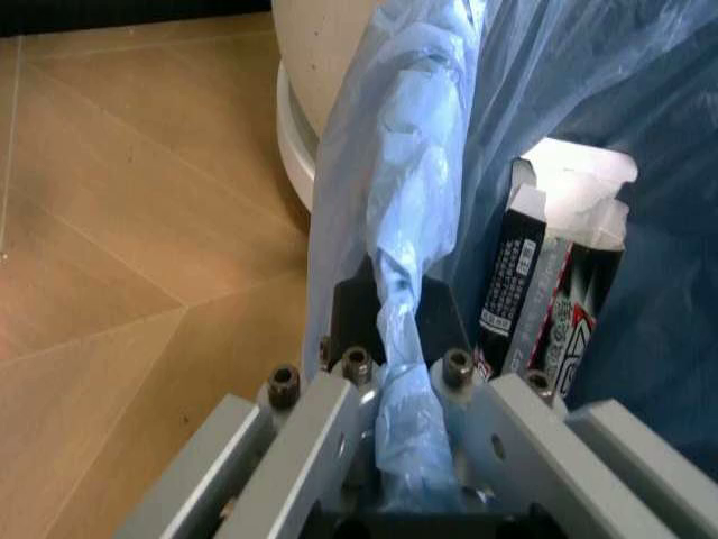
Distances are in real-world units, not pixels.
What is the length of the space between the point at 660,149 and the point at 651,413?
0.11 meters

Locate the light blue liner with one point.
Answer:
(393, 338)

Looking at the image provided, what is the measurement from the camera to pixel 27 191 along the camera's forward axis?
477 mm

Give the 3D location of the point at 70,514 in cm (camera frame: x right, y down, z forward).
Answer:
(-27.7, 17.9, 35.0)

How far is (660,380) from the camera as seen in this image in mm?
195

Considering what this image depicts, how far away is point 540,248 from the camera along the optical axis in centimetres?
18.9

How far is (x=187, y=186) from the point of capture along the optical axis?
515mm

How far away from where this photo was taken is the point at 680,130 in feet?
0.56

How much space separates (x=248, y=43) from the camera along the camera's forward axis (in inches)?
25.68

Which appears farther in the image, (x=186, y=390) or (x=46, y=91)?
(x=46, y=91)

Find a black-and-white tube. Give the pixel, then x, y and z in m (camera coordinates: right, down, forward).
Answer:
(518, 297), at (0.090, 0.011, 0.197)

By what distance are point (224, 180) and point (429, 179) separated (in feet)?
1.61

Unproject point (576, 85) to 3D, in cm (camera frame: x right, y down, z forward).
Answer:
(10.4, -6.5, 16.6)

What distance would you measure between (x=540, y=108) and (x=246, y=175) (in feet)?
1.46

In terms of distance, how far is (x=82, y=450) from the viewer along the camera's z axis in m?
0.37

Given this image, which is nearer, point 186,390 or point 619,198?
point 619,198

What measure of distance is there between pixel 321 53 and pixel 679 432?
1.043 ft

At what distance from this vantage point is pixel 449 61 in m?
0.10

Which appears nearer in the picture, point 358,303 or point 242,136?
point 358,303
